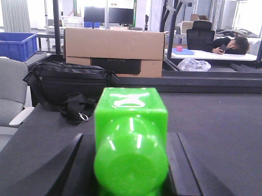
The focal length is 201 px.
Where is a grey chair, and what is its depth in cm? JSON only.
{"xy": [12, 93], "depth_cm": 111.9}
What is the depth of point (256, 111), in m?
0.838
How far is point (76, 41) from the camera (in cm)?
89.6
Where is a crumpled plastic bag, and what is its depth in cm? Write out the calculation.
Location: (194, 63)
Edges: (178, 64), (210, 64)
Span in the image = 210 − 178 = 32 px
Physical span ≈ 26.0 cm
Distance from the camera = focal length × physical span ÷ span in the image = 201 × 26.0 ÷ 32 = 163.3 cm
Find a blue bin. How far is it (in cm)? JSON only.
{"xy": [16, 44], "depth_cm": 133.3}
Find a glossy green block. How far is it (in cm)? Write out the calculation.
Location: (131, 118)
Edges: (95, 141), (166, 141)
Span in the image = 166 − 95 = 71 px
Physical span ≈ 2.9 cm
Distance from the camera = focal length × physical span ÷ span in the image = 201 × 2.9 ÷ 71 = 8.2 cm
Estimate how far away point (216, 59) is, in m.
1.962
